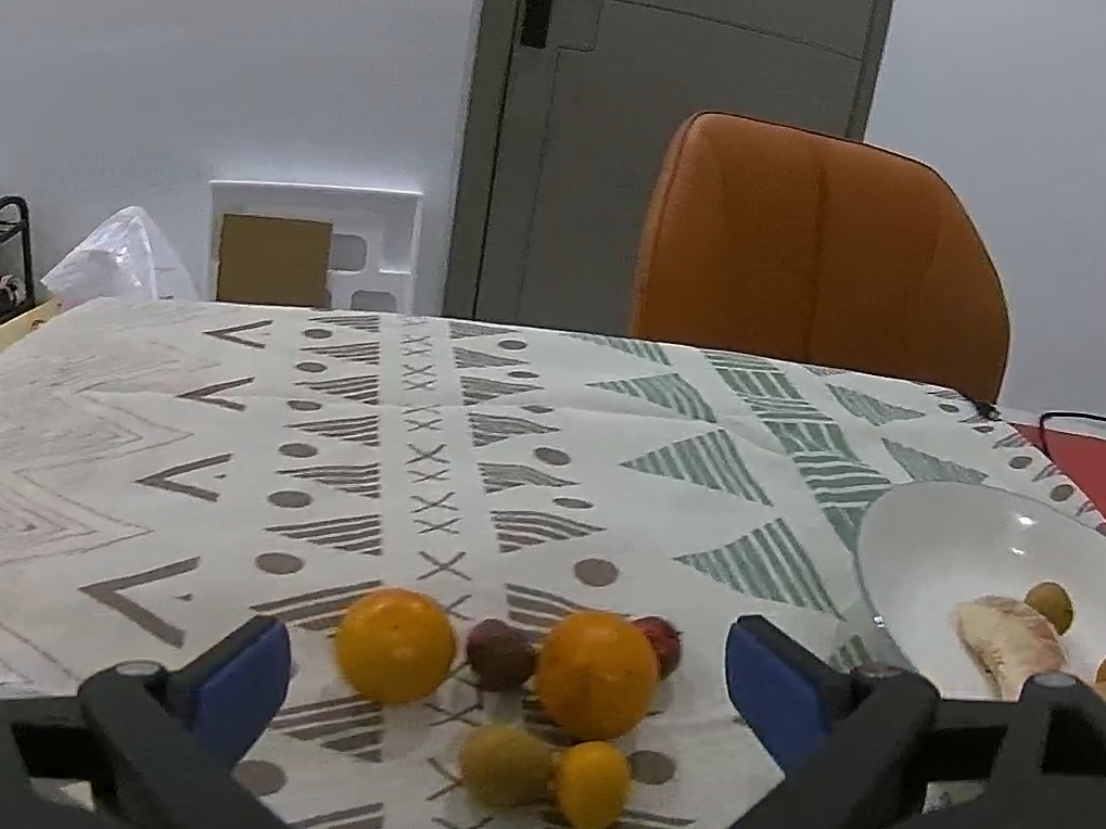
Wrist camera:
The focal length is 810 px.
the small orange at pixel 396,634 distance to camera = 0.250 meters
the small orange at pixel 396,634 grip opening = 0.039 meters
the white plate depth from viewpoint = 0.356 meters
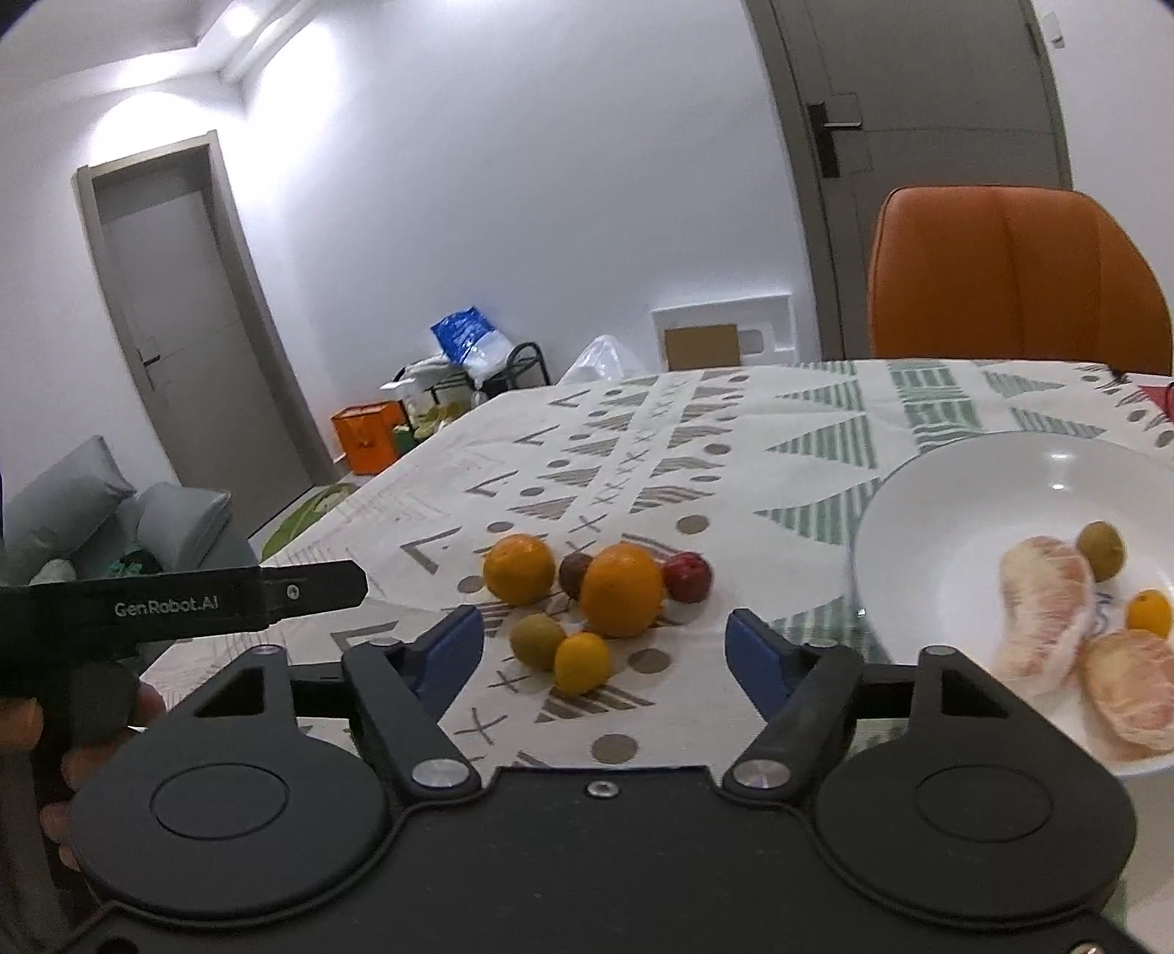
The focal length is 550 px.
the white plate distance to camera = 0.227 meters
the small orange fruit at pixel 519,564 grip opening = 0.039 meters
the dark red fruit at pixel 687,574 depth from viewpoint = 0.255 meters
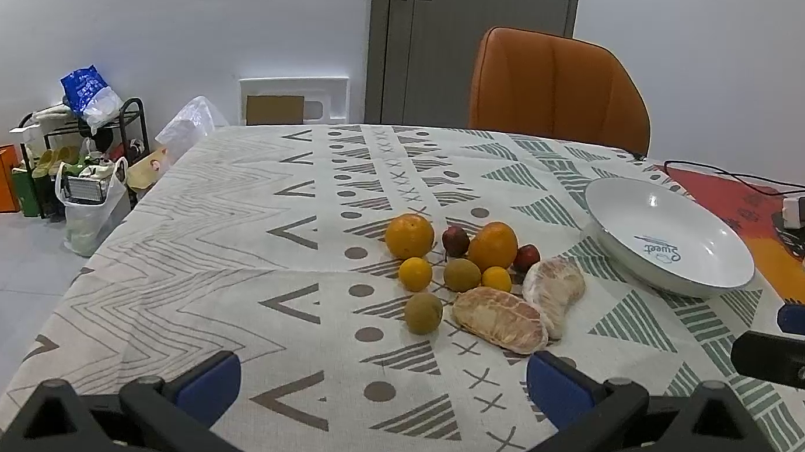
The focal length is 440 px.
the rack distance to camera = 1.621 meters
the small round brownish-green fruit at pixel 424,308 grip opening = 0.025 meters
the dark red fruit at pixel 528,255 depth from viewpoint = 0.350 meters
